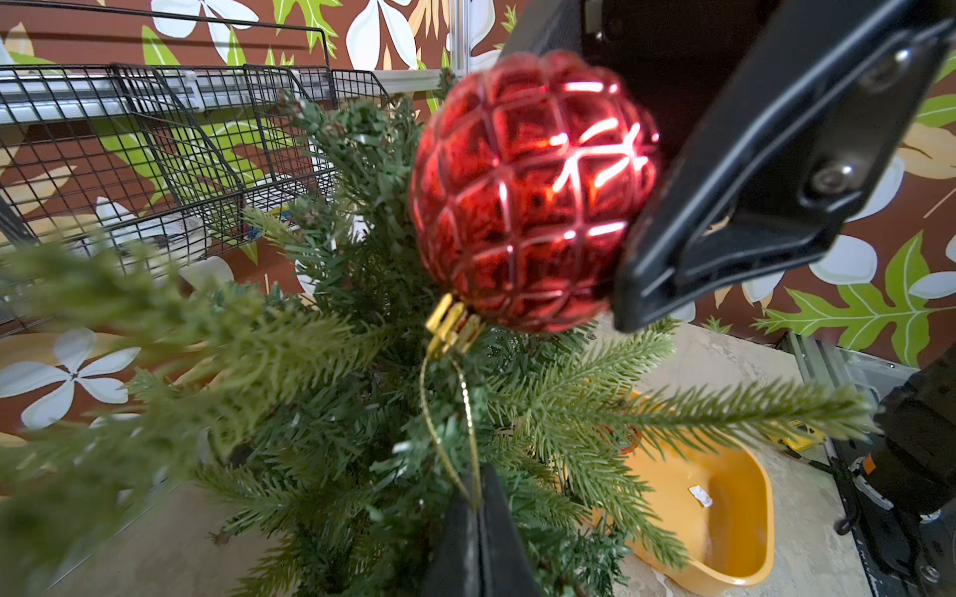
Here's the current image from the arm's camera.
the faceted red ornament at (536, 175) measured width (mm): 41
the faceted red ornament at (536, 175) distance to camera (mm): 53
